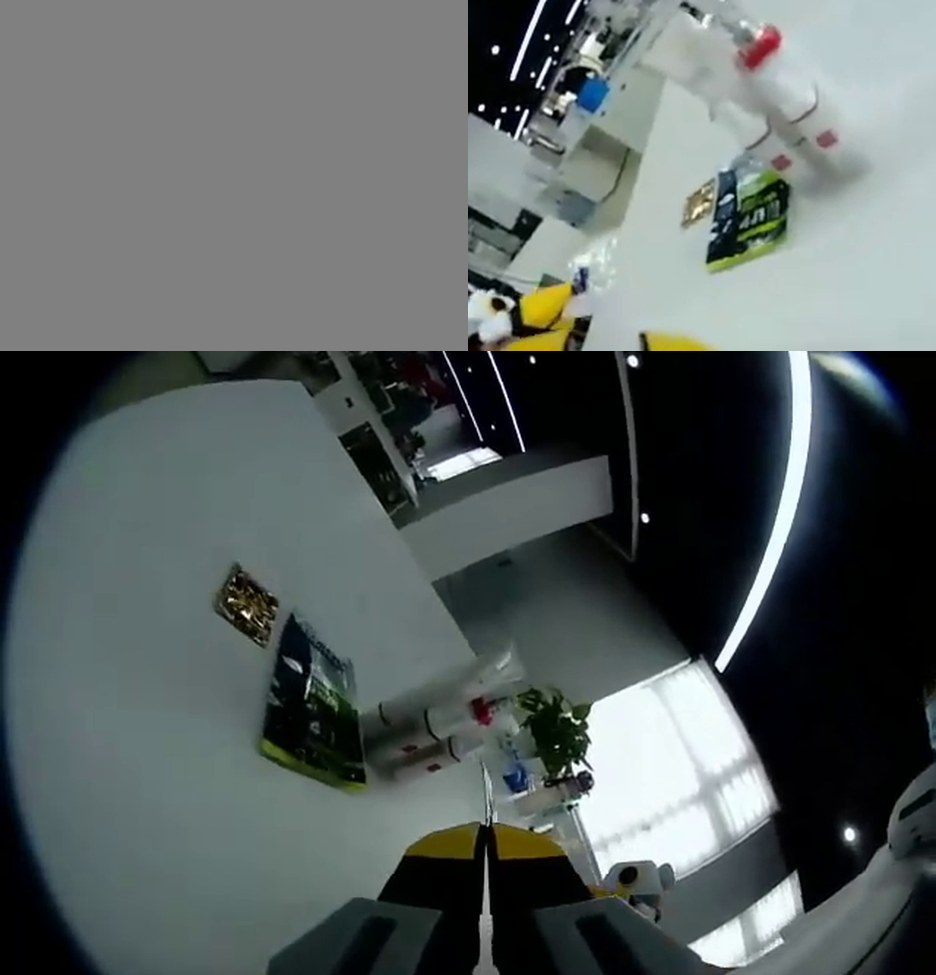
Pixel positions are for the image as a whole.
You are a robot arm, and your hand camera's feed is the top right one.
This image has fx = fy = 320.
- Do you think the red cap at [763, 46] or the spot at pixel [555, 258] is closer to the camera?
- The red cap at [763, 46]
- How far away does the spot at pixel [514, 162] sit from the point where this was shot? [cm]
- About 409.4 centimeters
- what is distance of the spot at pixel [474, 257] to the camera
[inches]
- About 163.1 inches
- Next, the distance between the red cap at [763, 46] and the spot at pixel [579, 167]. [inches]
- About 149.0 inches
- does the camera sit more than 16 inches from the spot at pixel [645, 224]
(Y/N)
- Y
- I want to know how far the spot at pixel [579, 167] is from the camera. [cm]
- About 367.6 centimeters
